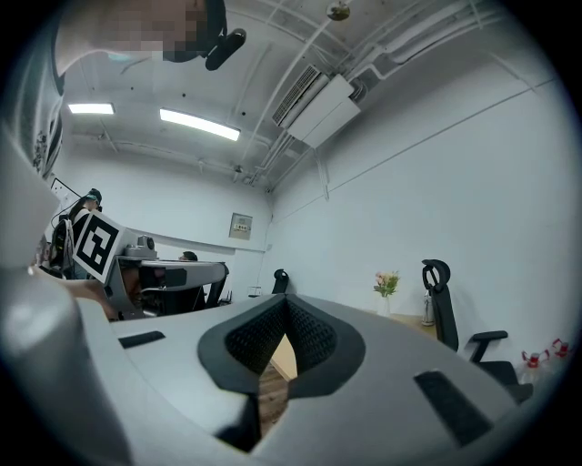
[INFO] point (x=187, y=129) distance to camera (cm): 184
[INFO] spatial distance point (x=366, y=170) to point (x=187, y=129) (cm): 299
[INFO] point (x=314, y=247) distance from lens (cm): 183
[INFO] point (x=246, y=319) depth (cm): 6
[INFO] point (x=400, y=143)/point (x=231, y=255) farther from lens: point (x=231, y=255)
